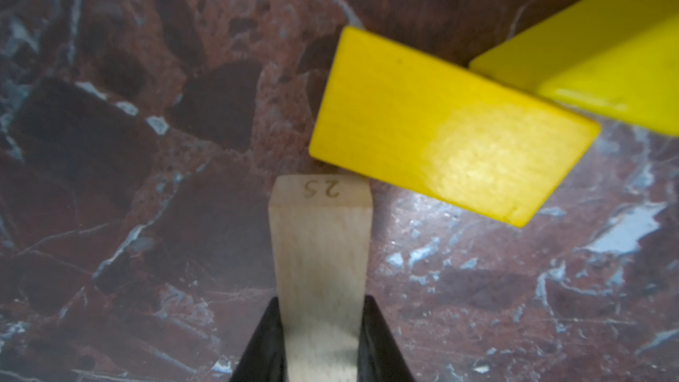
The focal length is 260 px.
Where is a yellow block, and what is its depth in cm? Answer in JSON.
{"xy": [419, 125], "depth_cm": 5.9}
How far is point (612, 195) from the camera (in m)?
0.078
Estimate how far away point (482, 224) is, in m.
0.086
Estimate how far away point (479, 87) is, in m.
0.055
